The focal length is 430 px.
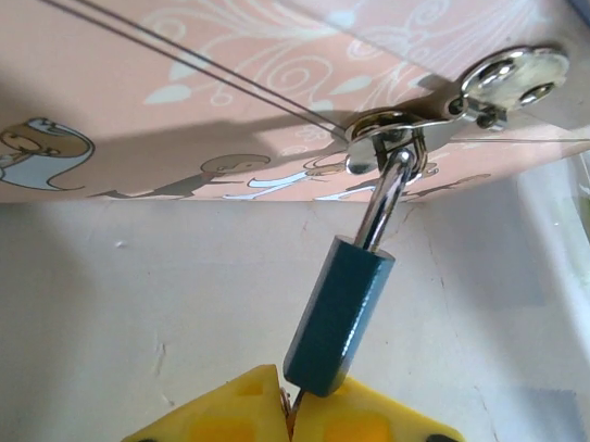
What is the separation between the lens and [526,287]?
259mm

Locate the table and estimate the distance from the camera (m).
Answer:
(100, 299), 0.090 m

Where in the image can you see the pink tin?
[154, 60]

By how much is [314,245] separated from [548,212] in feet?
0.864

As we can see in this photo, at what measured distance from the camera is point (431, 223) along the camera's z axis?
19.7 centimetres

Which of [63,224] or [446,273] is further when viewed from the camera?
[446,273]

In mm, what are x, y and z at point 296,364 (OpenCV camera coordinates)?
(0, 24, 70)

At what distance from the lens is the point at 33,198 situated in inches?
3.25

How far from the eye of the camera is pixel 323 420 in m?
0.068

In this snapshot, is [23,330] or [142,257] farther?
[142,257]

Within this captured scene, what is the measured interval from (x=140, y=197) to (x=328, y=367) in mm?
59

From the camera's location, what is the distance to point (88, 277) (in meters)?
0.089

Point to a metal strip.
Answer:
(287, 400)

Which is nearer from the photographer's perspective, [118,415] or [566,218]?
[118,415]

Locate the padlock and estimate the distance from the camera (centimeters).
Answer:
(341, 315), 6.9 centimeters

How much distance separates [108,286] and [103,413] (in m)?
0.026

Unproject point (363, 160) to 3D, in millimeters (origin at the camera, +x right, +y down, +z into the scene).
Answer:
(13, -12, 85)

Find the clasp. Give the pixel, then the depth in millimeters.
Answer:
(399, 136), 76 millimeters

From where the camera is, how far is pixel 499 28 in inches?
2.11

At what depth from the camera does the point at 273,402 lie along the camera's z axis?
74 millimetres

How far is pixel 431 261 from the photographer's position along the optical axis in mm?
190

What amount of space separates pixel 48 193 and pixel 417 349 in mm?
139
